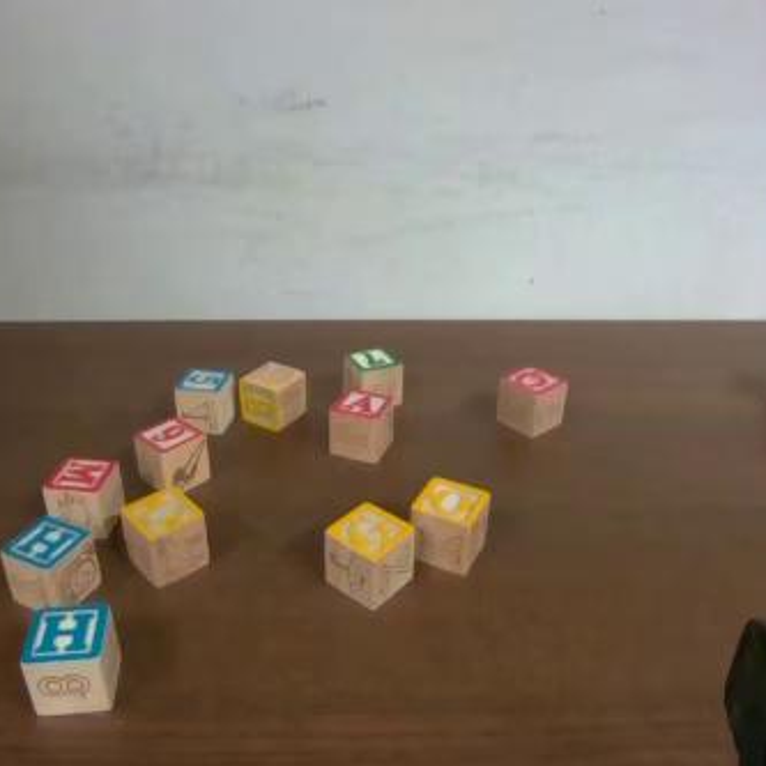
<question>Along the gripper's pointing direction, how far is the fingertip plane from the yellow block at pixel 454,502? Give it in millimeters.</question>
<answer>The yellow block at pixel 454,502 is 231 mm ahead.</answer>
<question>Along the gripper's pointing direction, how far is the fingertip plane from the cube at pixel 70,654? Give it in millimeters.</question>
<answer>The cube at pixel 70,654 is 138 mm ahead.</answer>
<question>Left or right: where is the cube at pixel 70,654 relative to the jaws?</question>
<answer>I'm going with left.</answer>
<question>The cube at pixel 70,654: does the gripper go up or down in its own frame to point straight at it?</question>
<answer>In the gripper's frame, pointing straight at the cube at pixel 70,654 requires the gripper to move down.</answer>
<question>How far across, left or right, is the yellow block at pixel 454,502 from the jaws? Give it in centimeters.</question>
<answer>6.6 cm to the right to line up with the yellow block at pixel 454,502.</answer>
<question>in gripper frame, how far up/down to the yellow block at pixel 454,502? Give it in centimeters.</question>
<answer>The TCP, moving up or down in the end effector's frame to center on the yellow block at pixel 454,502, needs to go 12.2 cm down.</answer>
